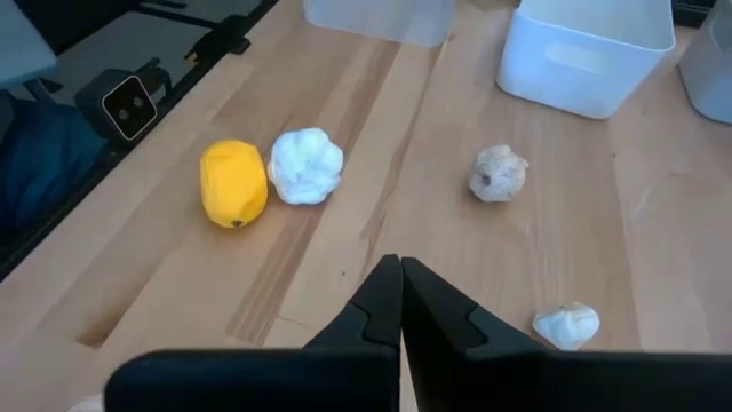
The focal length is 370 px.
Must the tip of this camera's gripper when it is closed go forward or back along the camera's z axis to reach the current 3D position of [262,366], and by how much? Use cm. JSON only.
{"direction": "back", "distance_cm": 7.5}

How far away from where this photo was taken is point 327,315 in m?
0.24

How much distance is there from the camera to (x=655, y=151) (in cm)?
35.5

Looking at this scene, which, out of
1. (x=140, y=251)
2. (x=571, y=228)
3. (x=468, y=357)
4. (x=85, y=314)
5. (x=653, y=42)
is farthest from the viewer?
(x=653, y=42)

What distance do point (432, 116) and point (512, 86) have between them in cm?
9.4

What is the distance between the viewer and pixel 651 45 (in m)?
0.36

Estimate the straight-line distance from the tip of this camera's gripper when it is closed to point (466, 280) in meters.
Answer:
0.17

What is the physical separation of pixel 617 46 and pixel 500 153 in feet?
0.49

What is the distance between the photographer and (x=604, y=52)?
0.32 metres

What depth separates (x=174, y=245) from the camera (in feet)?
0.89

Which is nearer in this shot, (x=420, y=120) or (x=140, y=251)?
(x=140, y=251)

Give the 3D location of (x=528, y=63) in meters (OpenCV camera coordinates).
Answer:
(0.155, -0.140, 0.357)

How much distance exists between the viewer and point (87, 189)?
0.29m

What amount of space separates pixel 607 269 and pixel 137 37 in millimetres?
2410

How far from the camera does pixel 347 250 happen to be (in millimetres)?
274

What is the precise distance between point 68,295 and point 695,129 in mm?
568

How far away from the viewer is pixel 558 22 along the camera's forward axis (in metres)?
0.46

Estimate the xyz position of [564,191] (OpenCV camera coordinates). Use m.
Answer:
(0.169, -0.014, 0.318)

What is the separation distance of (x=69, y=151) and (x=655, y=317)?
77.1cm

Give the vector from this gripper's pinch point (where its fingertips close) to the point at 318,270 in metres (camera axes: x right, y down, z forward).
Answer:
(-0.046, 0.026, 0.154)

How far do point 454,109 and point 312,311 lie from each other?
249 mm

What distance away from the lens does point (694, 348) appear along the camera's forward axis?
0.790 feet

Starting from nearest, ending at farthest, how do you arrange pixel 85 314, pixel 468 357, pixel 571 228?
1. pixel 468 357
2. pixel 85 314
3. pixel 571 228

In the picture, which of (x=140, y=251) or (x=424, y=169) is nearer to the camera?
(x=140, y=251)

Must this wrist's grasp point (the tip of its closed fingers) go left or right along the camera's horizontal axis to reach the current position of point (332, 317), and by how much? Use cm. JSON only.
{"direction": "left", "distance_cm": 3.4}

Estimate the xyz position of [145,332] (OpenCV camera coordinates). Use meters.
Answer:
(-0.140, 0.078, 0.232)
